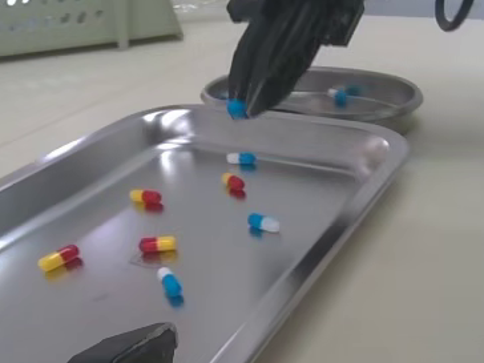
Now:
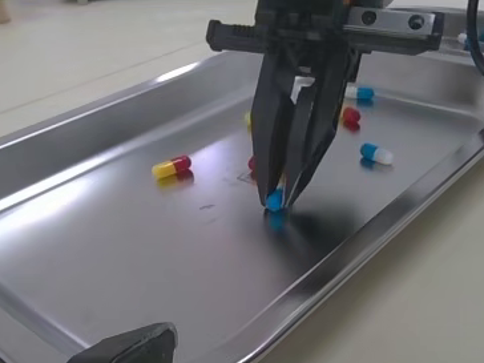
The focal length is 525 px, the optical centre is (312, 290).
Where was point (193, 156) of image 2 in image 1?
[80, 243]
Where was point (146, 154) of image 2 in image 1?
[29, 246]
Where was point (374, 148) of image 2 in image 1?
[260, 217]
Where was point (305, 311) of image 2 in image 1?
out of view
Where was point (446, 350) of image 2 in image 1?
out of view
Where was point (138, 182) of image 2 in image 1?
[25, 278]
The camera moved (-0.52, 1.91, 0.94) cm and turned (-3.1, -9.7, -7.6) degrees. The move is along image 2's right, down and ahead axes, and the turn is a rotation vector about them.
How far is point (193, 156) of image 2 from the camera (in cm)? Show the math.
Same point in image 1: (80, 243)
Lens distortion: small
Corrected for the turn = (80, 243) rotated by (3.1, 9.7, 7.6) degrees = (188, 194)
Disparity in y = 194 - 156 = 38 px
Pixels from centre = 194 - 290 = -96 px
Depth = (focal length · move down - pixels from centre · move ahead) / disparity = (525 · 1.91 - (-96) · 0.94) / 38 = (1002.75 - (-90.24)) / 38 = 1092.99 / 38 = 28.8 cm
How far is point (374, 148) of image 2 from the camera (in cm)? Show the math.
Same point in image 1: (260, 217)
Lens distortion: small
Corrected for the turn = (260, 217) rotated by (3.1, 9.7, 7.6) degrees = (361, 187)
Disparity in y = 187 - 148 = 39 px
Pixels from centre = 187 - 290 = -103 px
Depth = (focal length · move down - pixels from centre · move ahead) / disparity = (525 · 1.91 - (-103) · 0.94) / 39 = (1002.75 - (-96.82)) / 39 = 1099.57 / 39 = 28.2 cm
